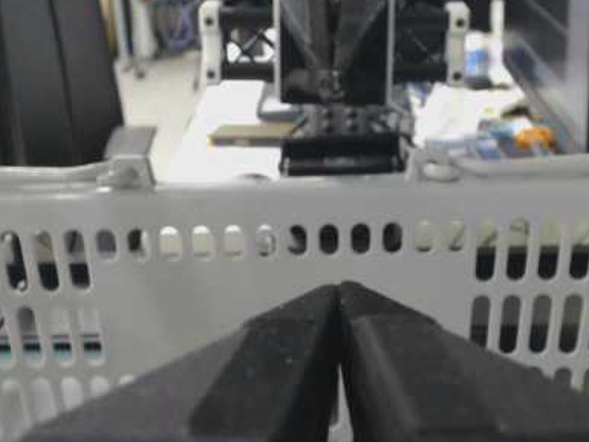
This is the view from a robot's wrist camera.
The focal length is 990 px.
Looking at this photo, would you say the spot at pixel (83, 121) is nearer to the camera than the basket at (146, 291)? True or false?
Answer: false
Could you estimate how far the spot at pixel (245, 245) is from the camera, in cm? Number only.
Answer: 40.3
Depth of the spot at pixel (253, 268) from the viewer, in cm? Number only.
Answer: 40.8
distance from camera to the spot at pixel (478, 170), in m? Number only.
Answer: 0.397
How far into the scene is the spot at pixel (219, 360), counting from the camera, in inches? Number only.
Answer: 4.4
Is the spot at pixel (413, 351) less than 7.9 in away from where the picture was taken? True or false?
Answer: true
